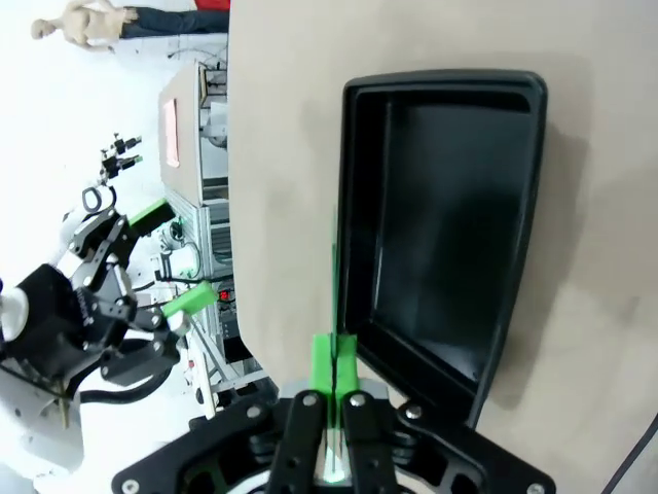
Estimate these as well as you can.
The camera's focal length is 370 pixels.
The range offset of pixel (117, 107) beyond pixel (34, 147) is 13.9 inches.
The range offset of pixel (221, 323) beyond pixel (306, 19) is 53.2 inches.
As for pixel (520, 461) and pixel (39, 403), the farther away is pixel (39, 403).
